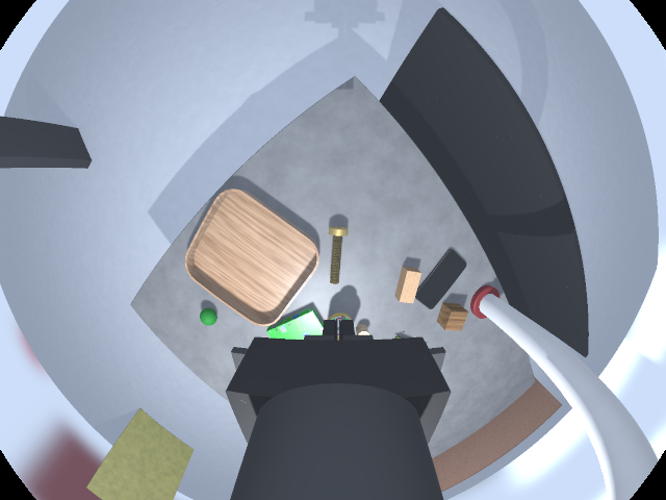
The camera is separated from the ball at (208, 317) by 48.1 centimeters.
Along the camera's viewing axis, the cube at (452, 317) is 49.1 centimeters out.
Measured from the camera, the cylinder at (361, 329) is 51.3 centimeters away.
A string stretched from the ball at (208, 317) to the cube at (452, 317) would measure 55.3 centimeters.
